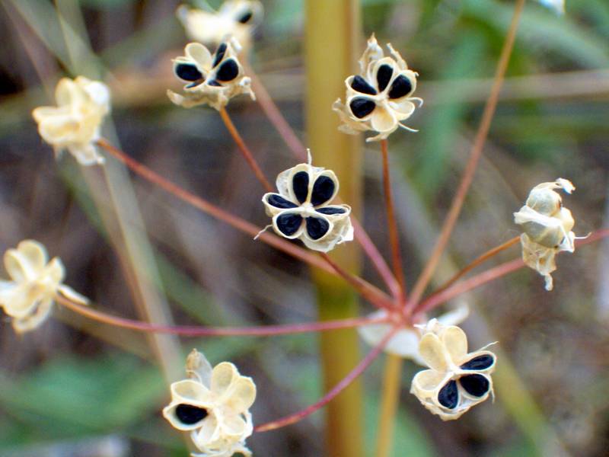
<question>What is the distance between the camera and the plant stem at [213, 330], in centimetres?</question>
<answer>roughly 9.8 cm</answer>
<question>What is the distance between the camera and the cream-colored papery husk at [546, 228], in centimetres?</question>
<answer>roughly 8.6 cm</answer>
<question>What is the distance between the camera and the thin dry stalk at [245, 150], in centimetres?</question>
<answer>roughly 9.8 cm</answer>
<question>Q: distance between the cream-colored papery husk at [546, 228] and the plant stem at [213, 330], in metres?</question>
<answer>roughly 0.029 m</answer>
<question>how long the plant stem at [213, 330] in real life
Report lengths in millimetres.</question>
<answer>roughly 27 mm</answer>
